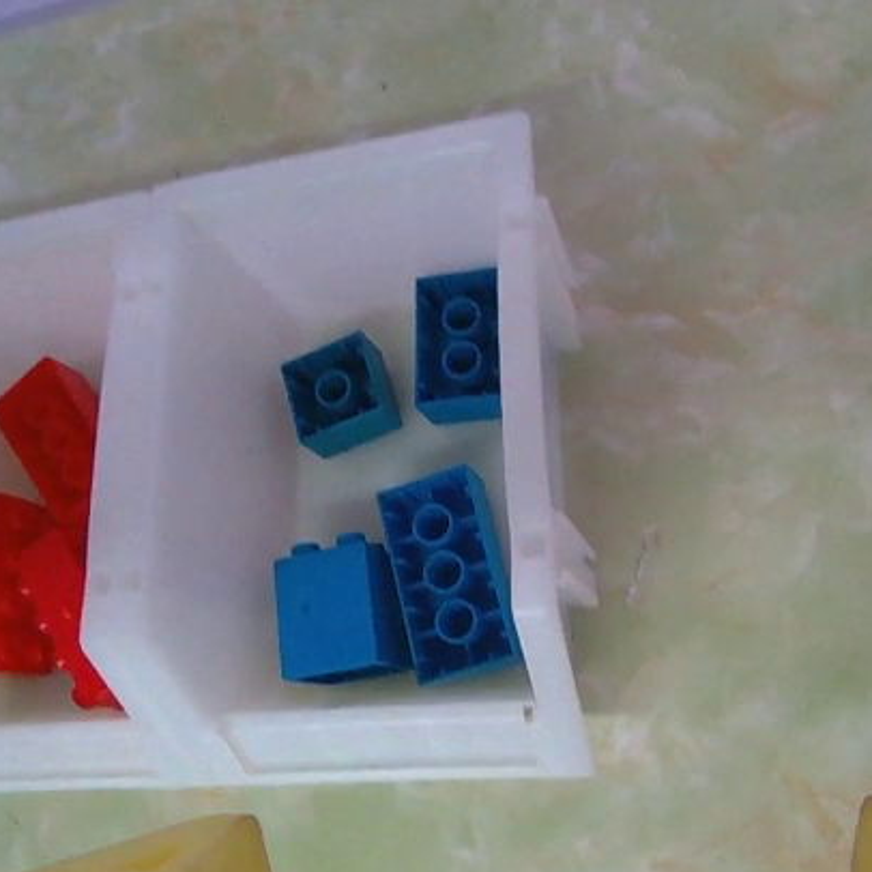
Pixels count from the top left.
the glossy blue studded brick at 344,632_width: 0.038 m
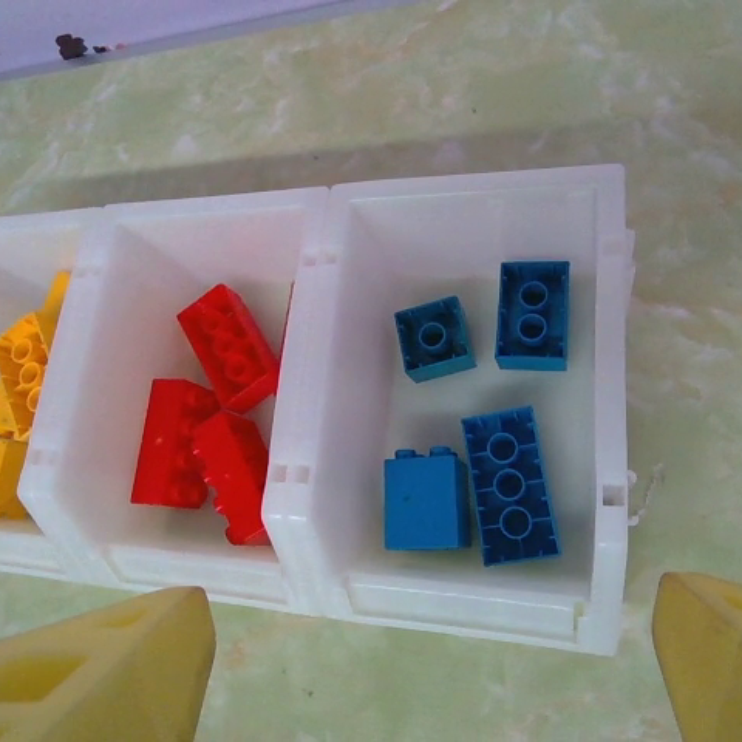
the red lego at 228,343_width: 0.035 m
